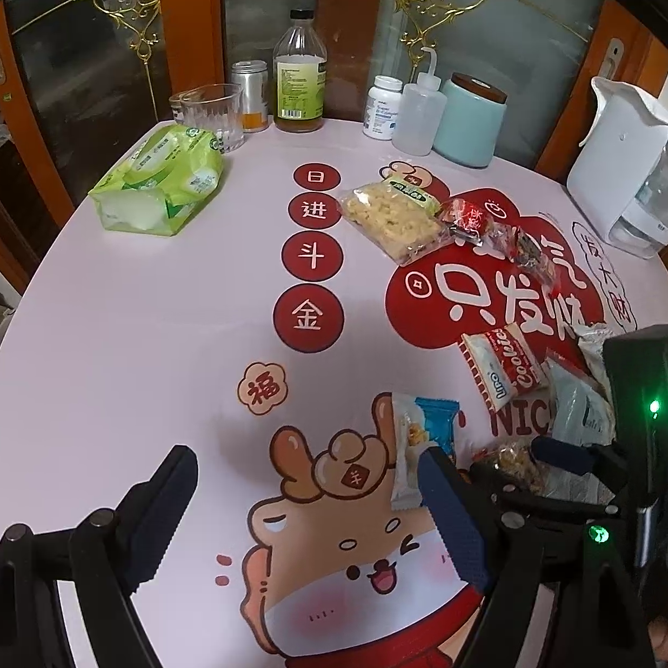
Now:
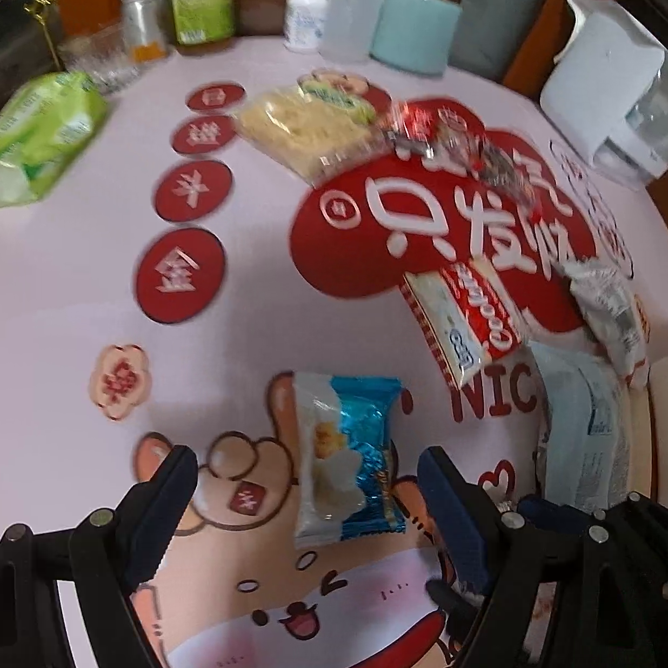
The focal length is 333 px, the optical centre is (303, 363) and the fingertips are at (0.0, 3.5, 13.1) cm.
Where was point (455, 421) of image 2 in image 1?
[493, 435]
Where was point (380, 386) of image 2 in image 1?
[445, 406]
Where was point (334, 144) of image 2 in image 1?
[417, 236]
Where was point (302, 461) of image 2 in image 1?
[398, 449]
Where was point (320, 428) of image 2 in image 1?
[411, 426]
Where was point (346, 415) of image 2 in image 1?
[427, 420]
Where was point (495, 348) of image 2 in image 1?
[521, 386]
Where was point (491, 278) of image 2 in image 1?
[519, 339]
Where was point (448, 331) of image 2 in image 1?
[490, 373]
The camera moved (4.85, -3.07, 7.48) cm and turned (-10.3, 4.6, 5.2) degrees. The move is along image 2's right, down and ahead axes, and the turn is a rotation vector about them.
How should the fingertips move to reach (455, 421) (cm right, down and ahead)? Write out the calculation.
In image 1: (493, 435)
Lens distortion: too large to triangulate
Depth by eye ≈ 16.6 cm
Right of the camera ≈ 8.3 cm
Down from the camera ≈ 3.1 cm
From the fingertips = (right, down, depth) - fingertips = (8.3, 3.1, 16.6) - (0.0, 3.5, 13.1) = (8.3, -0.4, 3.5) cm
Between the fingers? no
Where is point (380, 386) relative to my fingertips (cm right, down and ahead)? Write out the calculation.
In image 1: (445, 406)
Lens distortion: small
Without the rotation = (445, 406) rotated by (10.3, -4.6, -5.2) degrees = (414, 334)
Parallax in y = 334 - 386 = -52 px
Pixels from centre = 334 - 363 = -29 px
Depth = (focal length × move down - pixels from centre × move ahead) / parallax = (333 × (-3.07) - (-29) × 7.48) / (-52) = (-1022.31 - (-216.92)) / (-52) = -805.39 / (-52) = 15.5 cm
Right of the camera = (x - centre x) × depth / focal length = (380 - 303) × 15.5 / 333 = 3.6 cm
Down from the camera = (y - centre y) × depth / focal length = (386 - 363) × 15.5 / 333 = 1.1 cm
From the fingertips = (right, down, depth) - fingertips = (3.6, 1.1, 15.5) - (0.0, 3.5, 13.1) = (3.6, -2.4, 2.4) cm
Between the fingers? no
